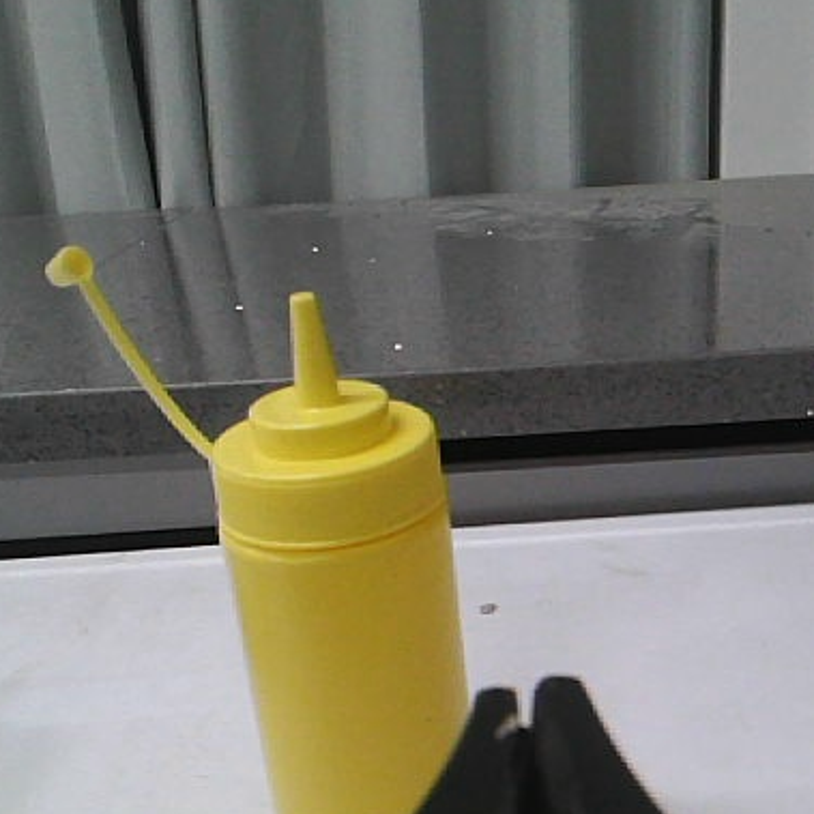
**Question:** How much lateral travel brings the tool tip in line with the tall yellow plastic squeeze bottle @ (331, 497)? Roughly is fine.
**Answer:** 0.05 m to the left

**Question:** What's the forward offset of the tall yellow plastic squeeze bottle @ (331, 497) from the fingertips along the tool axis? Roughly is fine.
**Answer:** approx. 0.15 m

